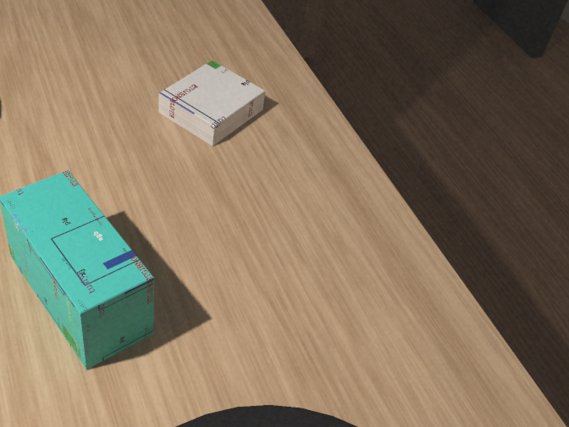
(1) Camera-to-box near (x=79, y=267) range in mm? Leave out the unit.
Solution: 524
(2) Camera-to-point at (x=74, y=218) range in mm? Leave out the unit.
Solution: 555
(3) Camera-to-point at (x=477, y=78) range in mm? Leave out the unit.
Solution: 2293
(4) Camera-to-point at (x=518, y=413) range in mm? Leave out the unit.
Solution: 578
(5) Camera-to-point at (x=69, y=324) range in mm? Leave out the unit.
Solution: 536
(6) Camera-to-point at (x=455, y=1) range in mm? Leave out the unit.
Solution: 2608
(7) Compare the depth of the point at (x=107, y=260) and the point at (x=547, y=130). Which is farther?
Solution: point at (x=547, y=130)
